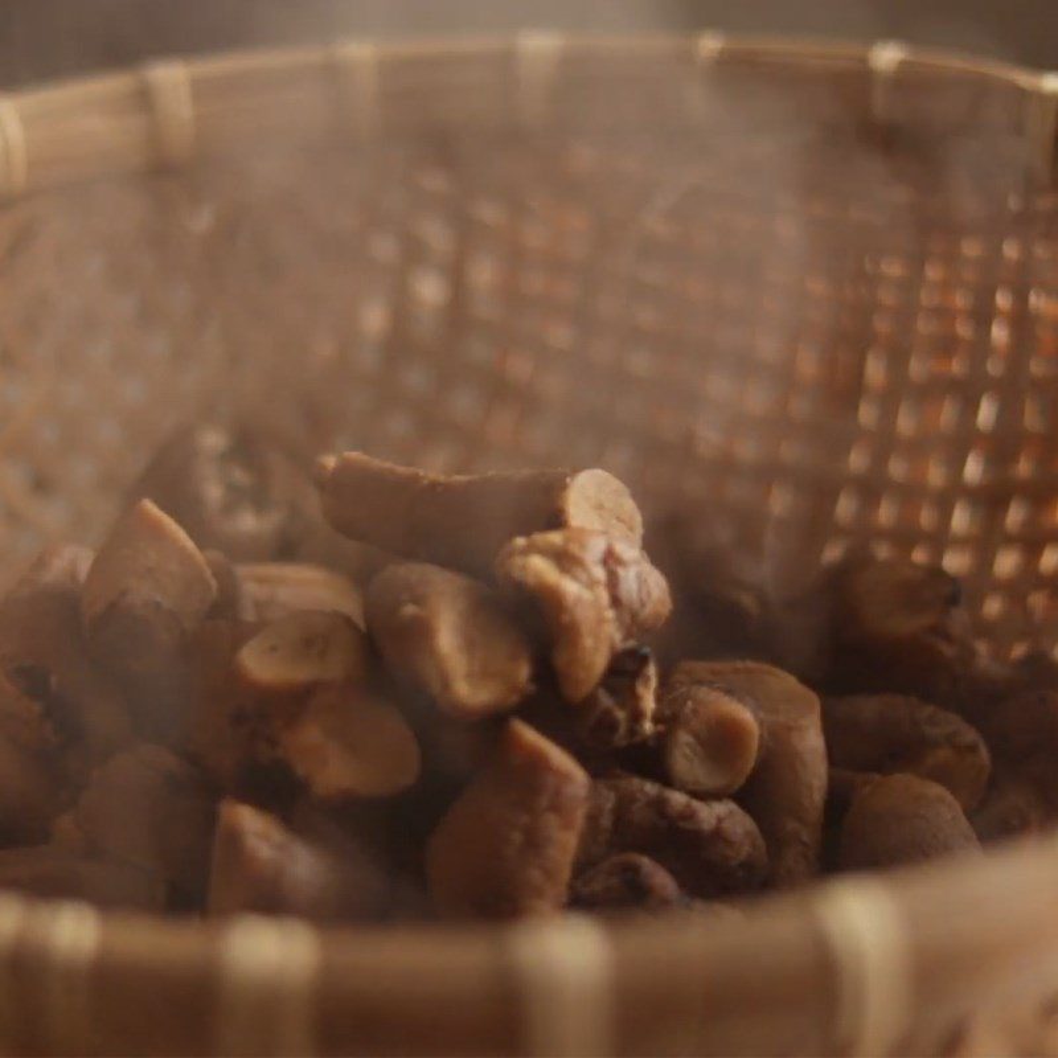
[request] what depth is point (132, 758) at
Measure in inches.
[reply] 18.2 in.
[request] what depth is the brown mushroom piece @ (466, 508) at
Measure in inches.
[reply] 18.2 in.
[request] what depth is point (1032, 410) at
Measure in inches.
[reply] 23.5 in.
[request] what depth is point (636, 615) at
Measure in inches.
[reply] 17.3 in.
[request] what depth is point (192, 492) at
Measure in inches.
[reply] 22.9 in.
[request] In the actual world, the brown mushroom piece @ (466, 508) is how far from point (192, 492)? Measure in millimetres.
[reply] 137 mm.
